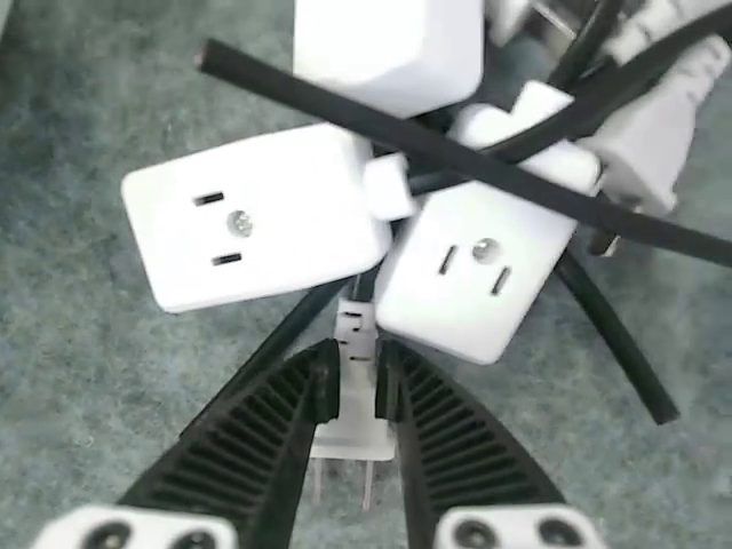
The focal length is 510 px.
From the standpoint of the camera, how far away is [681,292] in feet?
0.44

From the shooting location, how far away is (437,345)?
114mm

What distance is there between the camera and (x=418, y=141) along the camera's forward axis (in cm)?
9.0

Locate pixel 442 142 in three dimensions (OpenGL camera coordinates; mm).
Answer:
(11, 23, -91)

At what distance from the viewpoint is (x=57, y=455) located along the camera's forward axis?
135 millimetres

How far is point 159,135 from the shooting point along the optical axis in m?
0.12

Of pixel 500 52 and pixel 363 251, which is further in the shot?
pixel 500 52

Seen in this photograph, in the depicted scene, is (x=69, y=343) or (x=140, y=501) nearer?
(x=140, y=501)

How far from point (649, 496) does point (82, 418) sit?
15.6cm

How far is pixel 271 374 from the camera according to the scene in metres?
0.11

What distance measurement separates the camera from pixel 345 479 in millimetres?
141

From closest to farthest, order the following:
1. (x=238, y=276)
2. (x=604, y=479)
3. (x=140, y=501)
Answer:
(x=140, y=501), (x=238, y=276), (x=604, y=479)

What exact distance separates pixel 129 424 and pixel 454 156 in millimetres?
107

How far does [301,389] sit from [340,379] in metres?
0.01

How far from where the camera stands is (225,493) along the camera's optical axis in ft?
0.27

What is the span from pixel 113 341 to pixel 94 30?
0.07 m

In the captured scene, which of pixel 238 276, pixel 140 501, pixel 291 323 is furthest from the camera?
pixel 291 323

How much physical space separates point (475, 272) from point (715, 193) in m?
0.07

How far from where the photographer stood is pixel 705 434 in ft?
0.47

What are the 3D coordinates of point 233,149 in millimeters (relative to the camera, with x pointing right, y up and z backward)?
(-27, 24, -98)

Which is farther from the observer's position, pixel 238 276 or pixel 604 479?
pixel 604 479

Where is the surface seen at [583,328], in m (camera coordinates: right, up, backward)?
(0.054, -0.014, -0.135)

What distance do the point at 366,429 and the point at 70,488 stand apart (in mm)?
83
